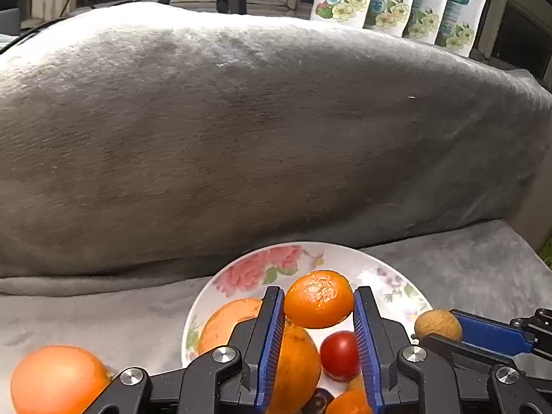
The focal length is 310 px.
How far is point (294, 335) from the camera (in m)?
0.156
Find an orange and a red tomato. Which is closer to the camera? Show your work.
Orange: at (318, 300), depth: about 11.4 cm
Red tomato: at (338, 350), depth: about 18.4 cm
Comparison: 11.4 < 18.4
Answer: orange
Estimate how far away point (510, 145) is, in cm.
29.9
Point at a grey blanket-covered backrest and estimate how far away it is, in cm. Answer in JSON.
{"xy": [136, 134], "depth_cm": 14.6}
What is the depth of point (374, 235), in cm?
29.9
